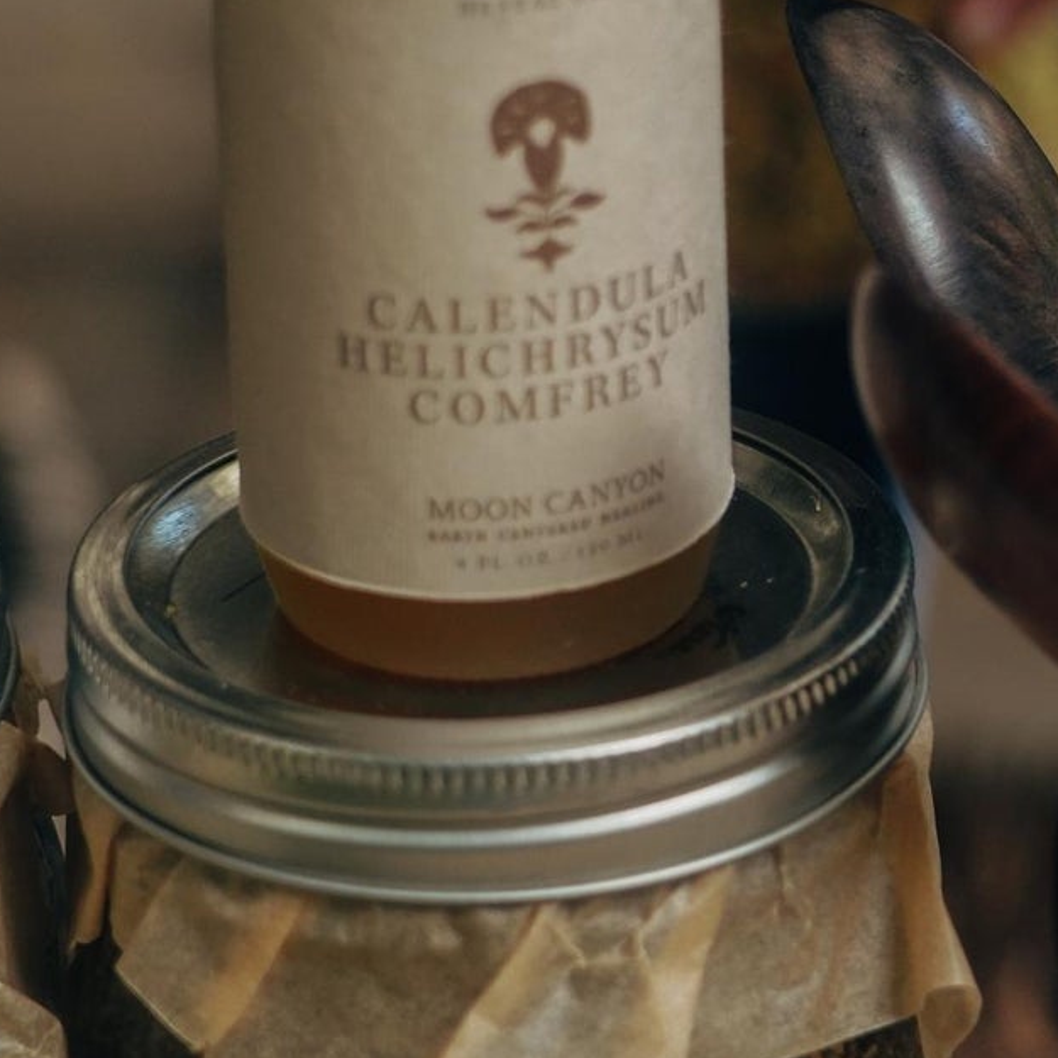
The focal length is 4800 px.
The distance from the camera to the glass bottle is 47.0 centimetres.
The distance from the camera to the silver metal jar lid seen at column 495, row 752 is 47.9 centimetres.
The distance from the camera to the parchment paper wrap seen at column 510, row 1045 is 48.4 centimetres.
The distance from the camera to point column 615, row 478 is 49.0 centimetres.
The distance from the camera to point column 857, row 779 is 50.1 centimetres.
